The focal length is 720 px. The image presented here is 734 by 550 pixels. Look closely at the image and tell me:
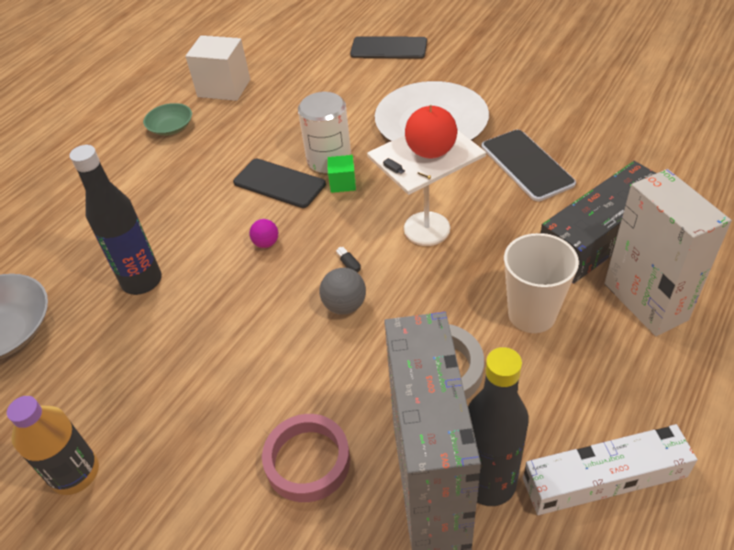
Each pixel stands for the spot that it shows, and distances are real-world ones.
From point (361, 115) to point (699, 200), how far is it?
62.4 cm

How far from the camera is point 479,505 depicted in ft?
2.55

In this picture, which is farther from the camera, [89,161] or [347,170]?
[347,170]

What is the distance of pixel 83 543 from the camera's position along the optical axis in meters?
0.78

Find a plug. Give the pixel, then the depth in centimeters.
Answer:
[349, 259], 101.1 centimeters

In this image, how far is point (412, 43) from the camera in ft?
4.54

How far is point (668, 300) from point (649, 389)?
10.8cm

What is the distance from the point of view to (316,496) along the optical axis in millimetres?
786

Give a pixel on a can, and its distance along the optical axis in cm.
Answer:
(324, 128), 108.9 cm

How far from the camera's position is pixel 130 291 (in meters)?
1.01

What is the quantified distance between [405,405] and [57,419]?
384mm

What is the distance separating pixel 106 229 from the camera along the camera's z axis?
0.92 m

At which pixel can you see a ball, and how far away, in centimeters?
(263,233), 102.7 centimeters

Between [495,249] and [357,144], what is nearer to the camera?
[495,249]

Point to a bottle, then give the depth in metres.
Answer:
(116, 225), 0.918 metres

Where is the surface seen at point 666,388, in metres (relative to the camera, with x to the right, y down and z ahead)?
(0.357, 0.135, 0.855)

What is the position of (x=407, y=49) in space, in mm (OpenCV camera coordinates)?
(78, -430, 1371)

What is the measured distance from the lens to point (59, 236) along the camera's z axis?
110.7 cm

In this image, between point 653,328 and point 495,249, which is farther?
point 495,249

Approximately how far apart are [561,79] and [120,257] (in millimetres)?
821

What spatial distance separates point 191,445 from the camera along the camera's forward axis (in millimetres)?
850
